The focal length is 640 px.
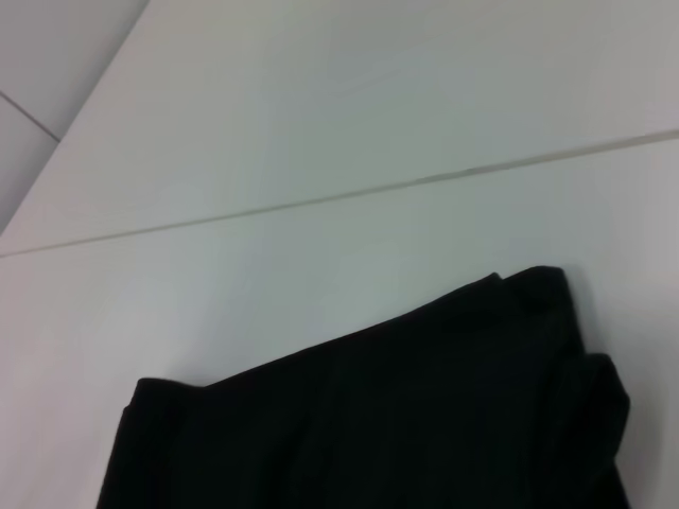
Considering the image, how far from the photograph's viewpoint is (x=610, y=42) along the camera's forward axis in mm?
358

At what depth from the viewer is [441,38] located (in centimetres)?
45.5

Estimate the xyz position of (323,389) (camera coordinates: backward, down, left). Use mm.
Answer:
(-322, 67, 11)

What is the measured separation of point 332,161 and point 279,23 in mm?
250

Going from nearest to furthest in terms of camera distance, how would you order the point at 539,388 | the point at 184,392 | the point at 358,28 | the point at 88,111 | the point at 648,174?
the point at 539,388, the point at 648,174, the point at 184,392, the point at 358,28, the point at 88,111

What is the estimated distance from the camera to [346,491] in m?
0.281

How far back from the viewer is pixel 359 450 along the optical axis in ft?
0.948

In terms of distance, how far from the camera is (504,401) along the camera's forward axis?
26.2 centimetres

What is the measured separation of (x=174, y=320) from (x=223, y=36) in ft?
1.233

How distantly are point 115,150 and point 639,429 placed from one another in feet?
1.964

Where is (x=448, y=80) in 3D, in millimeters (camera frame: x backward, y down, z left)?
(-424, -116, -68)

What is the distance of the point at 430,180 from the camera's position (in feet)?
1.239

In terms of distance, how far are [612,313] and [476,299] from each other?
5.9cm

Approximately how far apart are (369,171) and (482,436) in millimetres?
206

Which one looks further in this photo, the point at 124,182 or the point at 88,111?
the point at 88,111

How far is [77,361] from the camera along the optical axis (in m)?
0.487

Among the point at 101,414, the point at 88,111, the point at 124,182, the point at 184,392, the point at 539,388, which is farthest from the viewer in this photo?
the point at 88,111

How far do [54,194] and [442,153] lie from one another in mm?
503

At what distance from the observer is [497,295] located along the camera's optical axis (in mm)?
298

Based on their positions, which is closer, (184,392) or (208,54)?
(184,392)

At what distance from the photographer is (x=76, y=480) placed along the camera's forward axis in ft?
1.329

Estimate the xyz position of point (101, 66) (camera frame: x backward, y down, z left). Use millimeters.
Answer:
(-882, -259, 331)
